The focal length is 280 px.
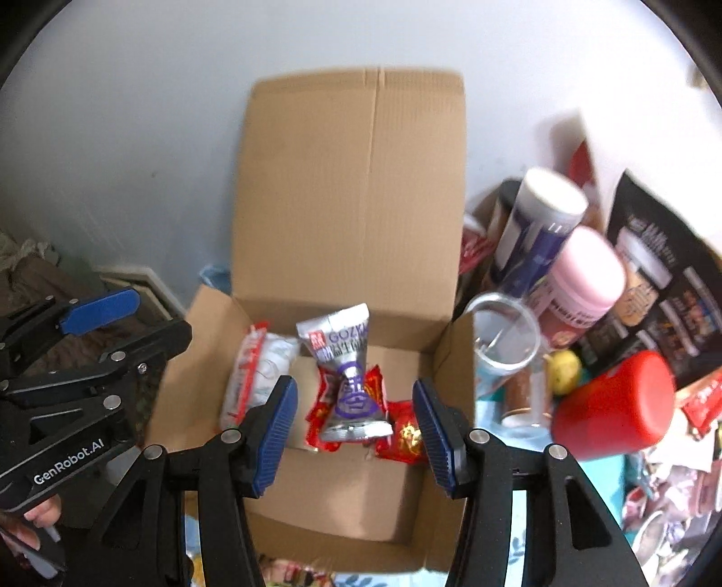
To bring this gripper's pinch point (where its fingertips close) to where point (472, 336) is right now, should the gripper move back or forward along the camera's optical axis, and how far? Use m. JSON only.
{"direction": "forward", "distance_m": 0.076}

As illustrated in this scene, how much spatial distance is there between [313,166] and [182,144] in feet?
0.80

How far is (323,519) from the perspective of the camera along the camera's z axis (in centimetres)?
23.3

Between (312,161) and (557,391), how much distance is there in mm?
378

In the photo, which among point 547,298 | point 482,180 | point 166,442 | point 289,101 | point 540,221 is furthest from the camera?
point 482,180

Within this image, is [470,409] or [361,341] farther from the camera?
[361,341]

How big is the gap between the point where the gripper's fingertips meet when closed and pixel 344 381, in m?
0.10

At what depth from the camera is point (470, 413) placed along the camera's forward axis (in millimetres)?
180

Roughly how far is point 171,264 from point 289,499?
57.7 centimetres

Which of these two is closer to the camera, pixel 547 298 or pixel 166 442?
pixel 166 442

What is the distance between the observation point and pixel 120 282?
65.3cm

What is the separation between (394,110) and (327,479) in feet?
1.22

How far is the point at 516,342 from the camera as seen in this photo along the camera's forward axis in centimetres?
23.9

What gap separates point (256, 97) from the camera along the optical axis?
0.735 feet

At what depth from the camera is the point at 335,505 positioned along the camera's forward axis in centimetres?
24.1

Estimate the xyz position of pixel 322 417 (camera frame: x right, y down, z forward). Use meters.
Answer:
(-0.030, 0.104, 0.248)

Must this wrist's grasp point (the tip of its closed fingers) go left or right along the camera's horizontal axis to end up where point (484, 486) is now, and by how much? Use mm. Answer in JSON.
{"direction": "right", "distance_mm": 32}

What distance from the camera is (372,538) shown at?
218mm

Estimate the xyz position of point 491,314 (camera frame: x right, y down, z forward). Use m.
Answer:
(0.141, 0.007, 0.265)

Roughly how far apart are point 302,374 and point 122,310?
190 mm

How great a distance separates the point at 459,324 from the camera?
0.23 meters

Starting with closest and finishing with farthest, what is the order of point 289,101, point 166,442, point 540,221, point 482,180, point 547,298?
point 540,221, point 166,442, point 289,101, point 547,298, point 482,180

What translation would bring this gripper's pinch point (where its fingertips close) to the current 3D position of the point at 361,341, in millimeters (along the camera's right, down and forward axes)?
(5, -7, 116)

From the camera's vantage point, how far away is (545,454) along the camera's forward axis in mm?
63

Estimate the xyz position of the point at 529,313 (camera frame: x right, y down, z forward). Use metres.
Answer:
(0.172, 0.006, 0.235)

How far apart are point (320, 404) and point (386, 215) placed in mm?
184

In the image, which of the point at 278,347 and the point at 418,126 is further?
the point at 278,347
